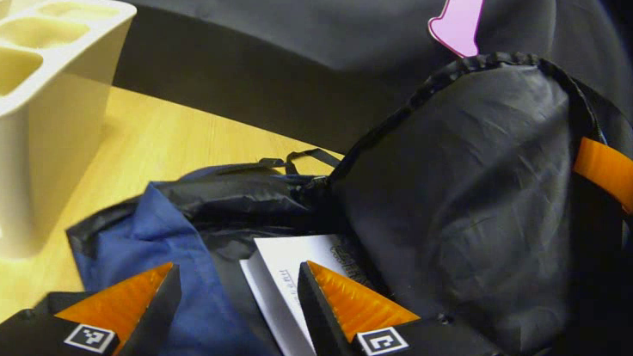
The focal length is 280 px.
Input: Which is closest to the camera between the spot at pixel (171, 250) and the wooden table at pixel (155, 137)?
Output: Of the spot at pixel (171, 250) and the wooden table at pixel (155, 137), the one in front from the camera's view is the spot at pixel (171, 250).
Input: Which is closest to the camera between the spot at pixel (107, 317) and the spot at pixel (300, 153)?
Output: Of the spot at pixel (107, 317) and the spot at pixel (300, 153), the one in front from the camera's view is the spot at pixel (107, 317).
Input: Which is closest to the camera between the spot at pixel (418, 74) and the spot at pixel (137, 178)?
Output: Of the spot at pixel (418, 74) and the spot at pixel (137, 178), the one in front from the camera's view is the spot at pixel (137, 178).
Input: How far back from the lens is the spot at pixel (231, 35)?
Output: The z-distance from the camera to the spot at pixel (231, 35) is 36.1 cm.
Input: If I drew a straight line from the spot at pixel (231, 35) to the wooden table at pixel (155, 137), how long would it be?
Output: Measured point to point, the spot at pixel (231, 35) and the wooden table at pixel (155, 137) are 22.0 cm apart.
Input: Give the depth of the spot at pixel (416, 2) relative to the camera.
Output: Relative to the camera, the spot at pixel (416, 2) sits at a depth of 38.6 cm.
